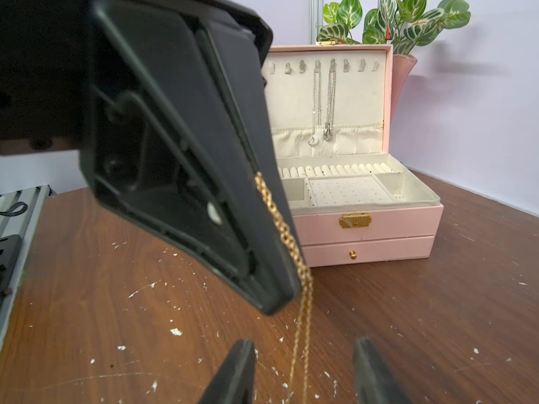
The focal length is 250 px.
Input: What's the horizontal offset of the pink jewelry box at (384, 226) from the tool tip in this view? Reply in plain English.
Output: The horizontal offset in the image from the tool tip to the pink jewelry box at (384, 226) is 11.5 cm to the right.
Input: Determine if the end effector, advanced 30 cm along its pointing direction, would still be short of the pink jewelry box at (384, 226). (yes/no)
Output: no
